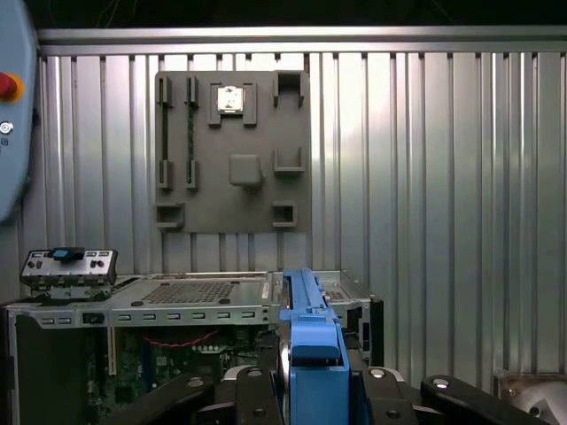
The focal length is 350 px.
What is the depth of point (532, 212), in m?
0.483
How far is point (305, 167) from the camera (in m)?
0.473
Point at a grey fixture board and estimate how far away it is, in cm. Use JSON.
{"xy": [244, 110], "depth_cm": 45.7}
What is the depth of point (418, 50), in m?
0.475
